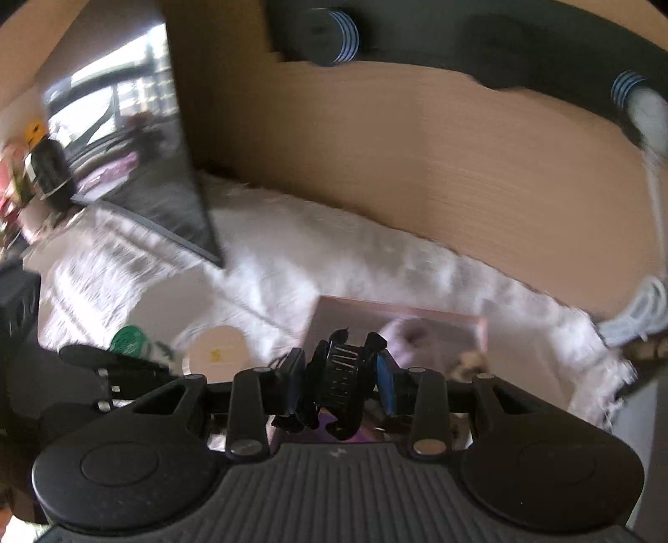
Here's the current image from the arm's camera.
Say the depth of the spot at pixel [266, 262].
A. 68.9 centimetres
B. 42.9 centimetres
B.
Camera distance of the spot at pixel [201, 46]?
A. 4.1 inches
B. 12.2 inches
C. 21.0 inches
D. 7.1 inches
B.
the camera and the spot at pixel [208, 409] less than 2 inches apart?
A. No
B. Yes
A.
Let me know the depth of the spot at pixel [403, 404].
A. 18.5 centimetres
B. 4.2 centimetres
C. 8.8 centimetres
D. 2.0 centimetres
C.
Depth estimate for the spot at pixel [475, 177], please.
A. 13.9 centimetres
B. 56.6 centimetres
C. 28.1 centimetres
C.
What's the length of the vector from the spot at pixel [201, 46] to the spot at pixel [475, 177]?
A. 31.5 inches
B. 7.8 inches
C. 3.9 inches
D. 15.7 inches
D.
